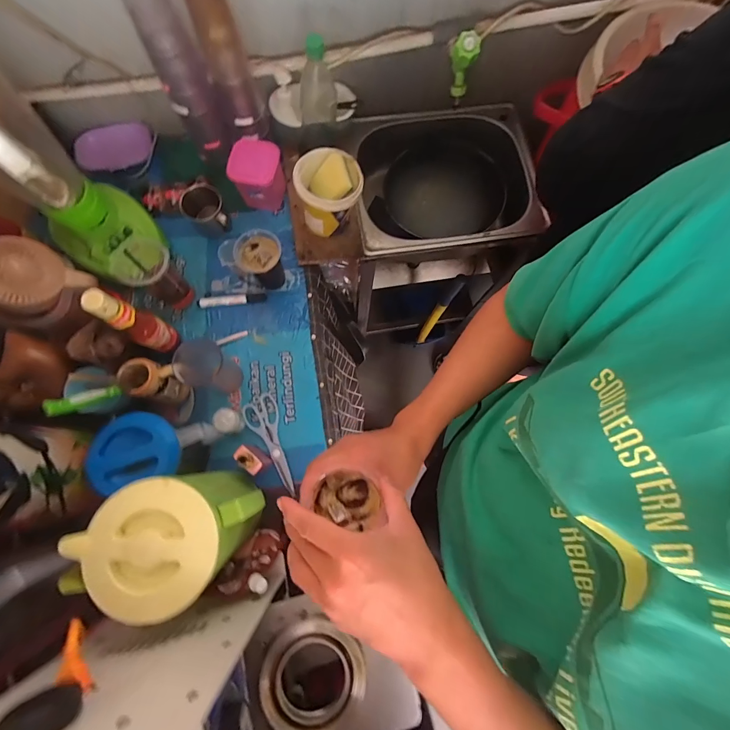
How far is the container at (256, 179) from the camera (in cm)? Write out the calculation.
Opposite edges: (254, 136), (254, 209)
Physical span ≈ 16.1 cm
Span in the image = 209 - 136 = 73 px
Focal length ≈ 350 px
Depth = focal length × physical span / span in the image = 350 × 16.1 / 73 = 77.2 cm
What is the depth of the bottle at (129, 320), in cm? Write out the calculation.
Opposite edges: (80, 297), (178, 346)
Physical span ≈ 19.5 cm
Span in the image = √((178 - 80)² + (346 - 297)²) = 110 px
Depth = focal length × physical span / span in the image = 350 × 19.5 / 110 = 62.0 cm
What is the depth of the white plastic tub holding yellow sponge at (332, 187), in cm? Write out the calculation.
Opposite edges: (328, 147), (328, 237)
Physical span ≈ 18.7 cm
Span in the image = 237 - 147 = 90 px
Depth = focal length × physical span / span in the image = 350 × 18.7 / 90 = 72.7 cm
